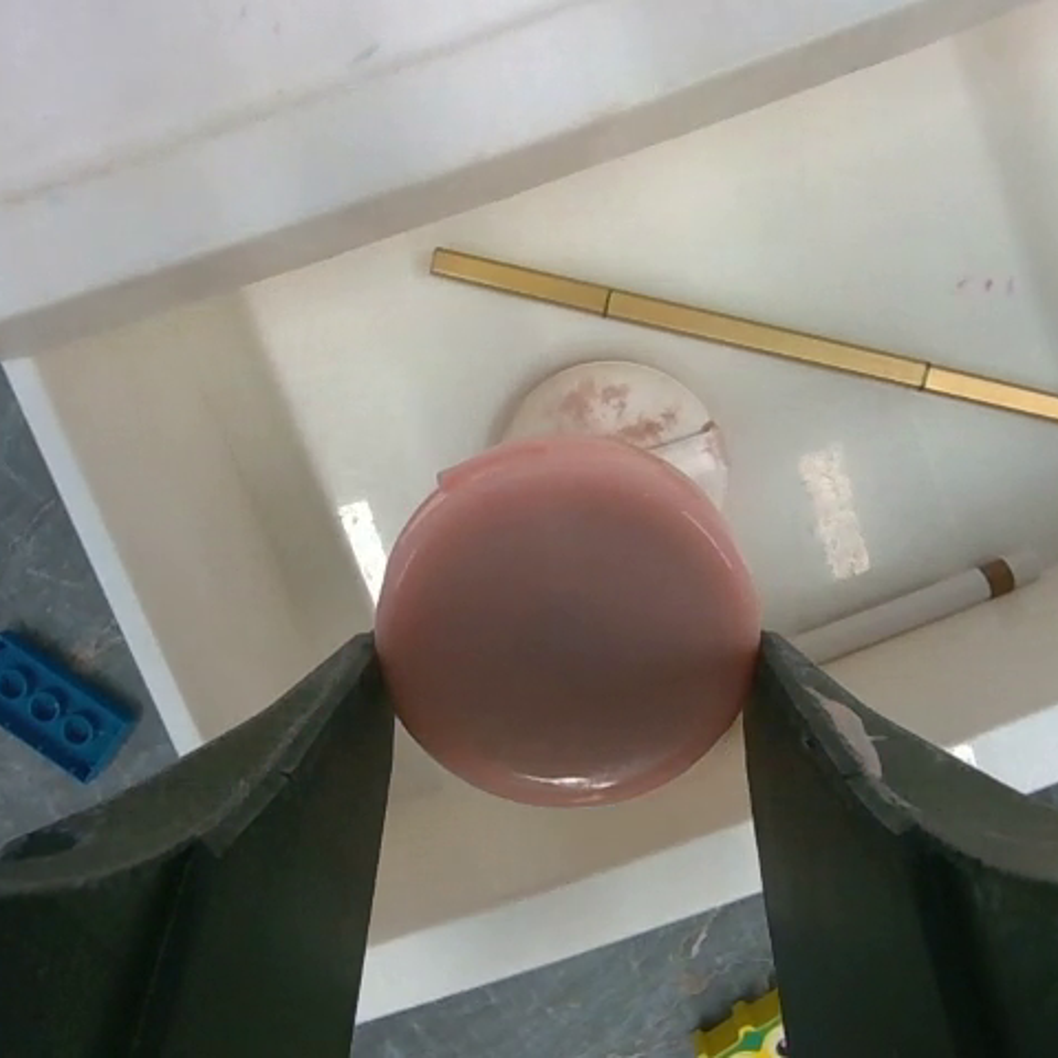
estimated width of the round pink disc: 52 millimetres
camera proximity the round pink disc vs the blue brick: The round pink disc
